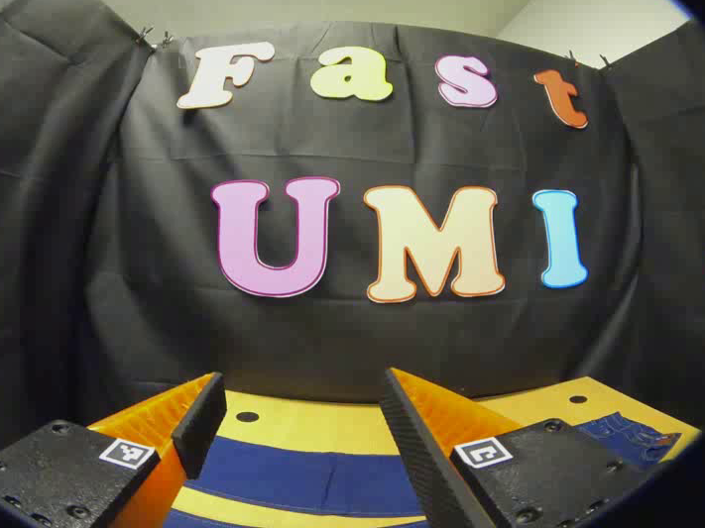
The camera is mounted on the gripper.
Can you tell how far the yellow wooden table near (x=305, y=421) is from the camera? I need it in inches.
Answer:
The camera is 24.3in from the yellow wooden table near (x=305, y=421).
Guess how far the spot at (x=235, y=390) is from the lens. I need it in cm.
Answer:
Estimated at 73.1cm.
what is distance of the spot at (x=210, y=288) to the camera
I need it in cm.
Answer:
Roughly 67.8cm.
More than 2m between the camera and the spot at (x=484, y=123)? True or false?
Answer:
False.
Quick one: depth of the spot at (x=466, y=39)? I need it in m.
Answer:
Maybe 0.773m.
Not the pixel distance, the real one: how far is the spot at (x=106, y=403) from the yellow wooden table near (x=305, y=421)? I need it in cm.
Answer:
It's about 61.6cm.
